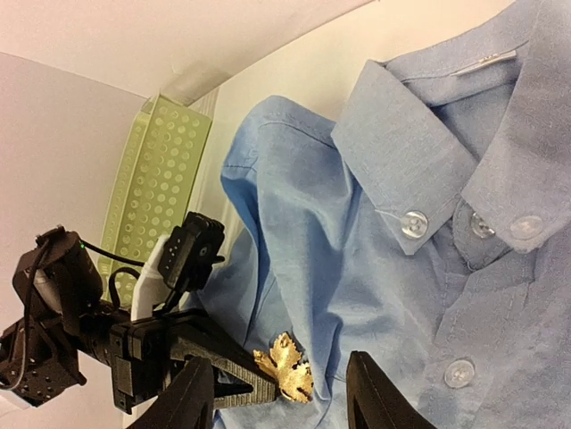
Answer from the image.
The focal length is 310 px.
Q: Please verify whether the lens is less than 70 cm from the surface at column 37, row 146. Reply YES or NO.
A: YES
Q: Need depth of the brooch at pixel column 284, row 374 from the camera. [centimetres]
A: 17.1 cm
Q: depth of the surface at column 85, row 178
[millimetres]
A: 492 mm
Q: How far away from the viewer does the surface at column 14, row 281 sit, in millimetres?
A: 172 mm
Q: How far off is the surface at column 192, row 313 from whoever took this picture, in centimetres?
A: 23.1 cm
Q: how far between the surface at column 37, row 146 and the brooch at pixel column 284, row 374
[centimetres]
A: 56.0 cm
